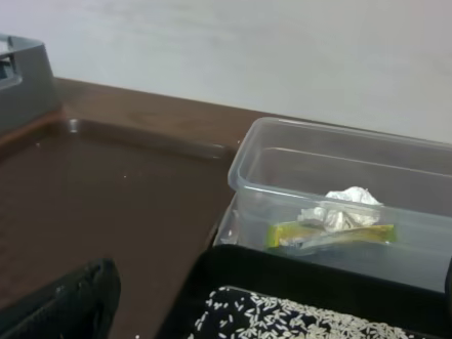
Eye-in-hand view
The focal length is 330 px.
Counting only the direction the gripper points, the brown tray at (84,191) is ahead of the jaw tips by 25 cm.
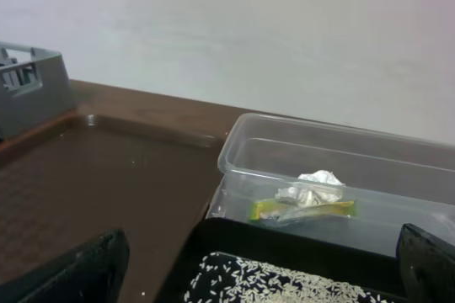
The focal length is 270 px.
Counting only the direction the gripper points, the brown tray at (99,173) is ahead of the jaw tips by 25 cm.
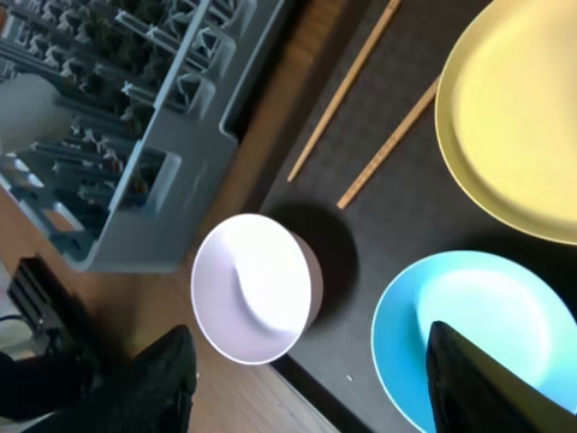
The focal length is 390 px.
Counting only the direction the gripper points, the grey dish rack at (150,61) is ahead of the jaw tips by 40 cm.
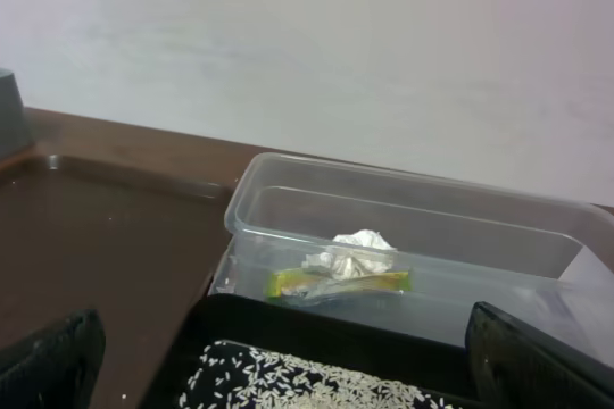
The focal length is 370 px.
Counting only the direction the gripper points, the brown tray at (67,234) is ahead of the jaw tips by 25 cm.
